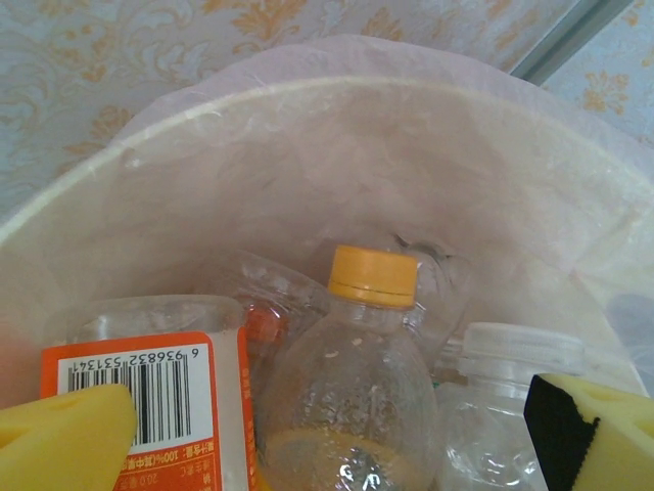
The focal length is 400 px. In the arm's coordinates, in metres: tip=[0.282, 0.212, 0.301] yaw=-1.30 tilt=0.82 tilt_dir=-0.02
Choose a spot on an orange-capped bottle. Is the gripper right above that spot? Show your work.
Orange-capped bottle: pixel (353, 400)
Spot straight below the gripper: (292, 391)
Gap right in the picture: about 0.017 m
Gap up in the picture: about -0.003 m
Picture right, in the arm's axes = (cos(yaw), sin(yaw)) = (cos(-1.30), sin(-1.30)) = (0.267, -0.964)
Picture up, in the arm's axes = (-sin(yaw), cos(yaw)) = (0.964, 0.267)
Move = gap right * picture right + gap up * picture up = 0.017 * (0.267, -0.964) + (-0.003) * (0.964, 0.267) = (0.002, -0.017) m
Target = tip + move = (0.282, 0.212) + (0.002, -0.017) = (0.284, 0.195) m
Length of the move = sqrt(0.002^2 + (-0.017)^2) = 0.017 m
Lined up (within 0.02 m)? 0.017 < 0.02, so yes
